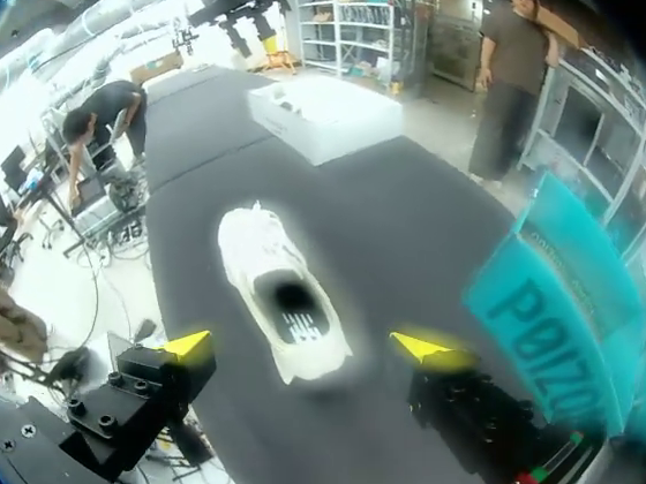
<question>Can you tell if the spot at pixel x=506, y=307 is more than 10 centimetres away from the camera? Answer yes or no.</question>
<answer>yes</answer>
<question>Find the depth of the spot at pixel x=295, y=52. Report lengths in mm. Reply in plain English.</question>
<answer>Seen from the camera, the spot at pixel x=295, y=52 lies at a depth of 3847 millimetres.</answer>
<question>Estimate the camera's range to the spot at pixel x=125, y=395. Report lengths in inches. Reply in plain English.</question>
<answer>The spot at pixel x=125, y=395 is at a depth of 1.7 inches.</answer>
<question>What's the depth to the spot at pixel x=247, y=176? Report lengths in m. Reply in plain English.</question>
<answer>The camera is separated from the spot at pixel x=247, y=176 by 0.508 metres.</answer>
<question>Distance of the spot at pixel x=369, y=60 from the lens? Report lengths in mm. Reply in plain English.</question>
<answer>Along the camera's viewing axis, the spot at pixel x=369, y=60 is 3078 millimetres out.</answer>
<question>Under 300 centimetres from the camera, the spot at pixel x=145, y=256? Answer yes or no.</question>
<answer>yes</answer>
